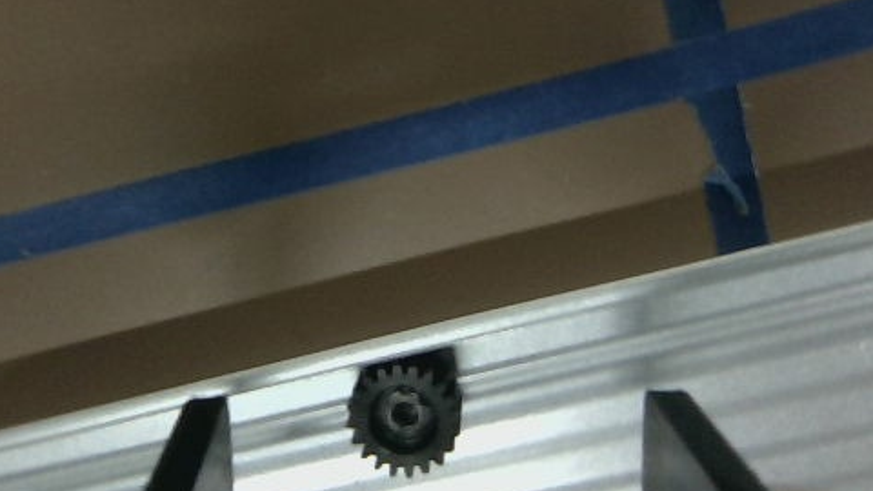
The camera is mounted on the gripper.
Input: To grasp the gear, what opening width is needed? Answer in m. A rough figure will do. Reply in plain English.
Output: The physical width of the gear comes out to 0.02 metres.
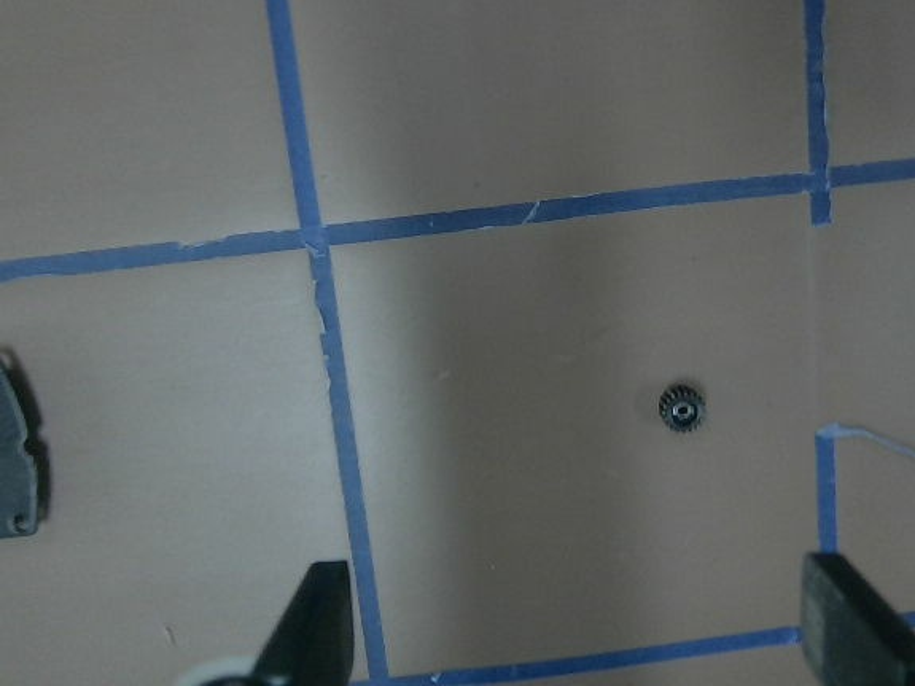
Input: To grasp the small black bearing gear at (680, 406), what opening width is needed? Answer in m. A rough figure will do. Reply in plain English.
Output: The physical width of the small black bearing gear at (680, 406) comes out to 0.02 metres.
